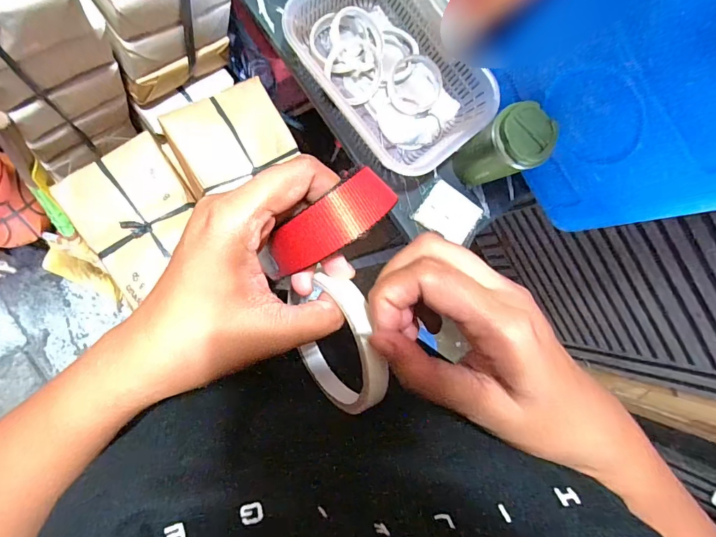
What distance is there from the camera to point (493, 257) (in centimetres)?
135.9

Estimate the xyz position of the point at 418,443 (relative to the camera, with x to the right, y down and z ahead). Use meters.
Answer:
(0.030, 0.090, 0.211)

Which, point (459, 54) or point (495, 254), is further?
point (495, 254)

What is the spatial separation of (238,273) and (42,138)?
652 mm

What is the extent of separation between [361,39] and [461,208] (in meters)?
0.297

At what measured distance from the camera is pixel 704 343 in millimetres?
901

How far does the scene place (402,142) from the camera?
0.641m

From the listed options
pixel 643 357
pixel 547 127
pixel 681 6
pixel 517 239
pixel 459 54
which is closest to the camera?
pixel 681 6

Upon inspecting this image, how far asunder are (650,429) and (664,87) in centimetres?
84.9

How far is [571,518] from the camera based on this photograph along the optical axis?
178mm

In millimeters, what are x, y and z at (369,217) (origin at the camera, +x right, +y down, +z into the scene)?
(4, -24, 192)

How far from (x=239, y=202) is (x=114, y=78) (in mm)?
603

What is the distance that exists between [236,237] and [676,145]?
0.503m

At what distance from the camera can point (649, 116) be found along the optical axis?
0.467 metres

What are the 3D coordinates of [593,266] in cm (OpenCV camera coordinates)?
(56.8, -0.6, 105.5)

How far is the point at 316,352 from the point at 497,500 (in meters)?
0.131

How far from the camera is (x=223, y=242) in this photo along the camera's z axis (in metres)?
0.161

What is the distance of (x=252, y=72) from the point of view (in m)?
1.005

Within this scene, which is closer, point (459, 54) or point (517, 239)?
point (459, 54)

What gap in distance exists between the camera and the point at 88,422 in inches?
6.78

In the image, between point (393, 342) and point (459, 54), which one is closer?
point (393, 342)

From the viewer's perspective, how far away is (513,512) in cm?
18.5

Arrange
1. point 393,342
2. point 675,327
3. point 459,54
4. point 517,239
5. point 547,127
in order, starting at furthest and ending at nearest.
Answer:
point 517,239, point 675,327, point 459,54, point 547,127, point 393,342
